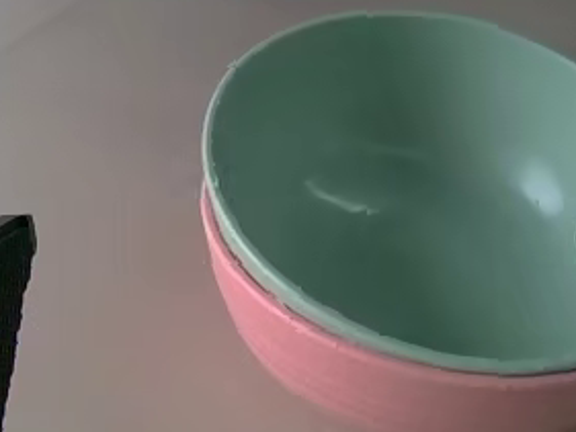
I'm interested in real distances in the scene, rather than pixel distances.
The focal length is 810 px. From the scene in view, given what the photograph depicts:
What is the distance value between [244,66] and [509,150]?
99mm

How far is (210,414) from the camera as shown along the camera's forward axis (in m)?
0.23

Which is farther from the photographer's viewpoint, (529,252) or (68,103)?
(68,103)

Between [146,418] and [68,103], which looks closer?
[146,418]

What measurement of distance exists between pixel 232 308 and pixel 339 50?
10.7 cm

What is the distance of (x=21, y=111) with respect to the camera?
0.37 meters

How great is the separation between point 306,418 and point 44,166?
16.2 centimetres

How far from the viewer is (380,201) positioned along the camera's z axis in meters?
0.30

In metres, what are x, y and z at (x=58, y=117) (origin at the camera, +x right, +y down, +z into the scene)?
(-0.105, -0.045, 0.362)

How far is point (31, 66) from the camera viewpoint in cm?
40.6

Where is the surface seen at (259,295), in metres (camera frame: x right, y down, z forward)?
(-0.007, 0.019, 0.195)

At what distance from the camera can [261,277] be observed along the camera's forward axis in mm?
196

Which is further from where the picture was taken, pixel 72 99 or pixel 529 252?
pixel 72 99

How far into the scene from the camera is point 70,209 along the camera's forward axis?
1.005 feet

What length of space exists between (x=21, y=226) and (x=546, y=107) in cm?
21.4

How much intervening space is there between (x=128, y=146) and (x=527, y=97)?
0.17 m

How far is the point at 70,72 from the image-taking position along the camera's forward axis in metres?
0.40

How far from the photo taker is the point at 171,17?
1.549 ft

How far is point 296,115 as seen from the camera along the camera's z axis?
0.28 m

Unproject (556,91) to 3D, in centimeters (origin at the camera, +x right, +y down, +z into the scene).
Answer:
(8.8, -4.1, 26.9)

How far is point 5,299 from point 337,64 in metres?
0.21
